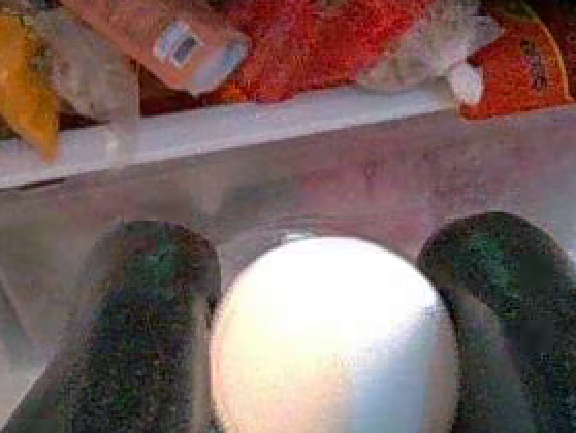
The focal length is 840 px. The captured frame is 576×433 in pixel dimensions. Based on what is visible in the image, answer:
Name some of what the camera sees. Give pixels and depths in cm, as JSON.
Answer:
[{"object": "white egg", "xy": [333, 368], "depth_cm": 8.4}]

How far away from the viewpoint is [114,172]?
1.720 feet

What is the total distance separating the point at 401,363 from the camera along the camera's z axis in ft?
0.278

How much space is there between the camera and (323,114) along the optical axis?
0.545 metres

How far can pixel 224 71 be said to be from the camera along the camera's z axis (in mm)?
532

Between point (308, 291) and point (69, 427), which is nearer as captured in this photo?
point (69, 427)

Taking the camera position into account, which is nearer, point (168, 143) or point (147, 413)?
point (147, 413)

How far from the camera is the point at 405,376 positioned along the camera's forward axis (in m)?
0.084

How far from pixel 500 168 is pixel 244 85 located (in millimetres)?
229

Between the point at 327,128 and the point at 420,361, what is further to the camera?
the point at 327,128

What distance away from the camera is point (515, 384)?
0.238 feet

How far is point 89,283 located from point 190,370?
0.056ft

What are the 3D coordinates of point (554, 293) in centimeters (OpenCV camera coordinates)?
(2.5, 0.7, 8.0)

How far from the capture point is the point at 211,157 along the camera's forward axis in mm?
543

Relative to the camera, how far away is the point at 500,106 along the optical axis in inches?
21.15

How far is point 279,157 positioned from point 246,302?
483 mm

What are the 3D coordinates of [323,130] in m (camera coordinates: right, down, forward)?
(0.022, -0.056, 0.548)
